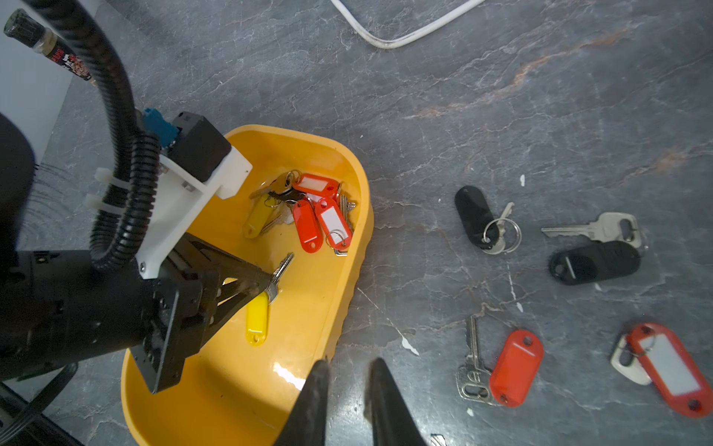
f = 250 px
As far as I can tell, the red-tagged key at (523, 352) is 0.172 m from the camera.
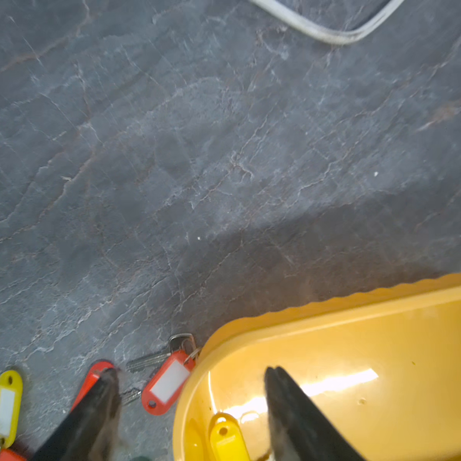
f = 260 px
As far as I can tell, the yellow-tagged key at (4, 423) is 0.182 m from the camera.
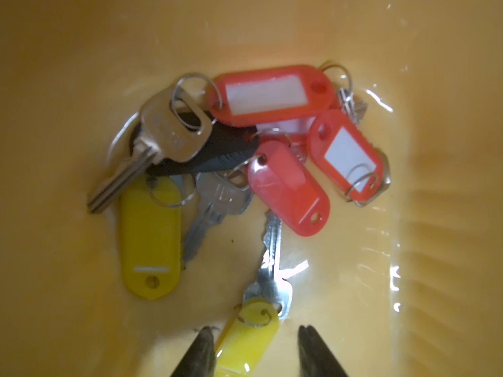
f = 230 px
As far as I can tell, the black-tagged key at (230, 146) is 0.090 m from the camera.
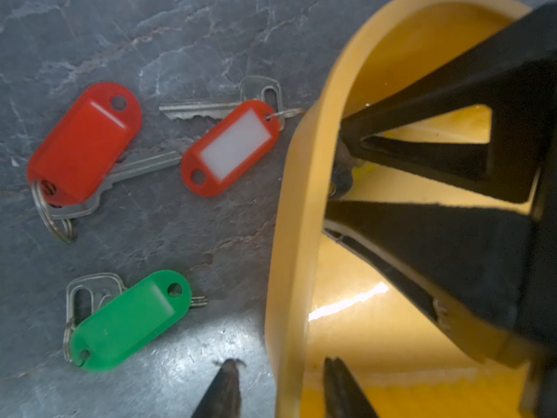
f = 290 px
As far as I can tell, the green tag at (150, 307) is 0.119 m from the camera.
